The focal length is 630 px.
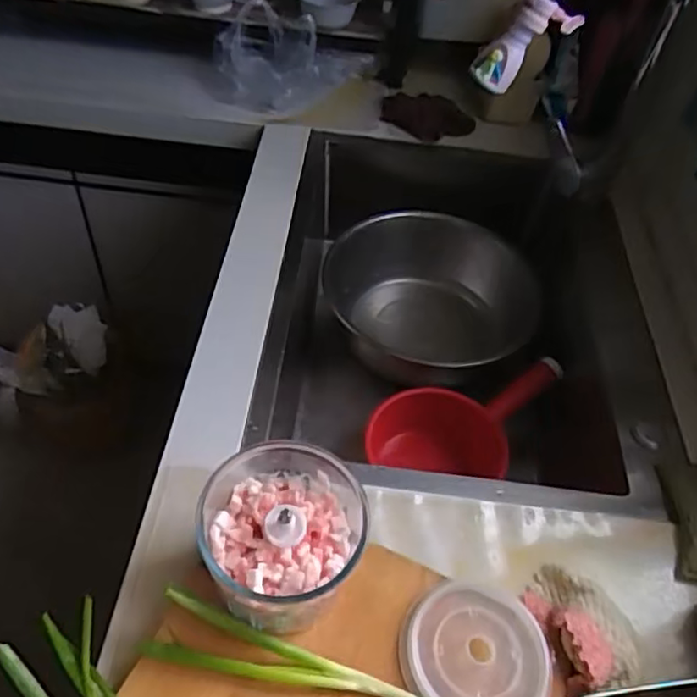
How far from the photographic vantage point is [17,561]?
131.1 cm

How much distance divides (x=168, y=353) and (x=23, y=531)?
49.4cm

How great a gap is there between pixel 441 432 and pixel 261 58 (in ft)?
2.179

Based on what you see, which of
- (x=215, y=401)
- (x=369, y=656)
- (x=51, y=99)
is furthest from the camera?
(x=215, y=401)

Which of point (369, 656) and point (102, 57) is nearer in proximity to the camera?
point (369, 656)

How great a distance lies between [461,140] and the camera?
1.033 meters

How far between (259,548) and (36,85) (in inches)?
36.04

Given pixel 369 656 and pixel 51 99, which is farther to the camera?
pixel 51 99

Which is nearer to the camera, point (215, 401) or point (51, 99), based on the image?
point (51, 99)

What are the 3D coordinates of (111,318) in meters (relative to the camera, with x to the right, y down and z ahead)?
(-0.541, -0.067, 1.426)

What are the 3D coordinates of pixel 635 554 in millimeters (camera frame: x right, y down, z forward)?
(261, 188, 581)

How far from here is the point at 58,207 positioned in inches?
47.77

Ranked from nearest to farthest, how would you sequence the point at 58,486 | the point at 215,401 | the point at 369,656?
1. the point at 369,656
2. the point at 215,401
3. the point at 58,486

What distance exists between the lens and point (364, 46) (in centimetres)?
105.3

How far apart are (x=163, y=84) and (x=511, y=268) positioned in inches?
25.59

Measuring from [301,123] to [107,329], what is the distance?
0.684 meters

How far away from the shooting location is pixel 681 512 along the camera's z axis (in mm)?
601

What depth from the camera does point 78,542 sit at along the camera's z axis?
1343 millimetres

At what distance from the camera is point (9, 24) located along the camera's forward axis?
107.7 centimetres

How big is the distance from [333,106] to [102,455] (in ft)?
3.166

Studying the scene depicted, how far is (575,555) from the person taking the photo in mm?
572

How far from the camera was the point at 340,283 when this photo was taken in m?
1.017

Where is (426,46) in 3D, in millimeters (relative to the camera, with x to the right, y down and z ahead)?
(135, -529, 1111)
